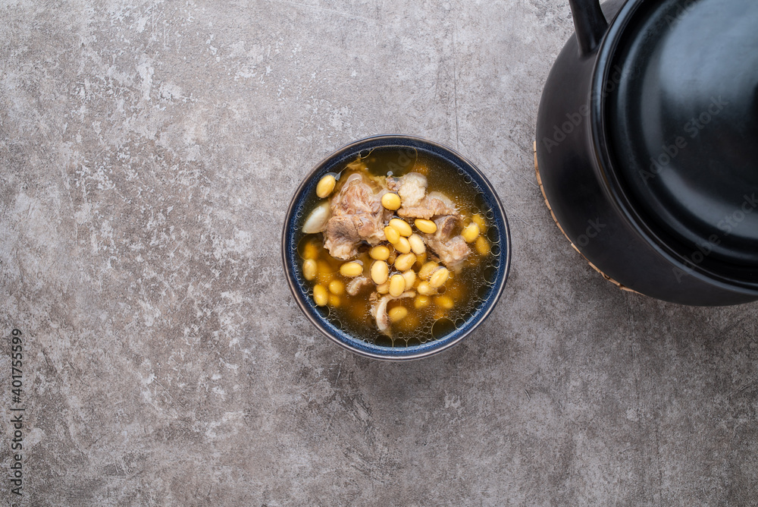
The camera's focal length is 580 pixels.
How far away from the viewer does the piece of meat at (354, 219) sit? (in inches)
14.1 in
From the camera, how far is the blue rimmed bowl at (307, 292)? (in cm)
37.0 cm
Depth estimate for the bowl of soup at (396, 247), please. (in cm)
36.9 cm
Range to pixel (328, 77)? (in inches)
17.0 in
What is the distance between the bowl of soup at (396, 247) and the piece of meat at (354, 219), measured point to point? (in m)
0.033 m
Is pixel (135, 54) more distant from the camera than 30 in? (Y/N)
N
